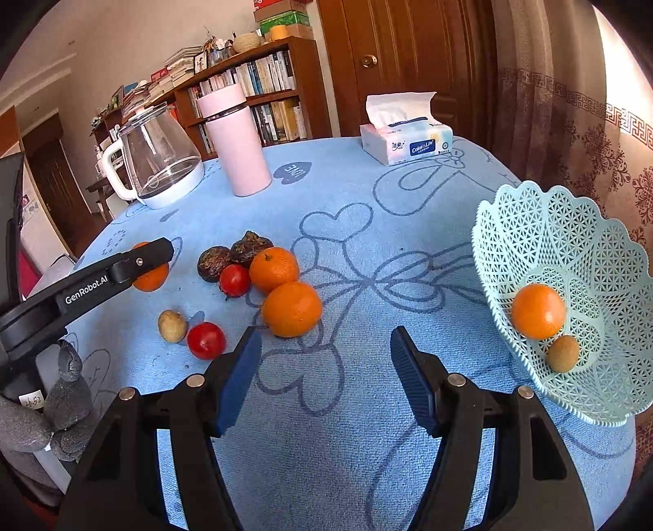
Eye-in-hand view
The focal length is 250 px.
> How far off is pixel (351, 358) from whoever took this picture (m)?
about 0.154 m
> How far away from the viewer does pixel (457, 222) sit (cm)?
about 22.4 cm
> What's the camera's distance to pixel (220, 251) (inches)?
about 8.9 in
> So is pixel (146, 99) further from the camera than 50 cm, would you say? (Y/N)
Y
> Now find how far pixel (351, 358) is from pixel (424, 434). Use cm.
about 6.9 cm
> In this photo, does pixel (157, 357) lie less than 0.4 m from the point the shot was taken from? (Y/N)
Y
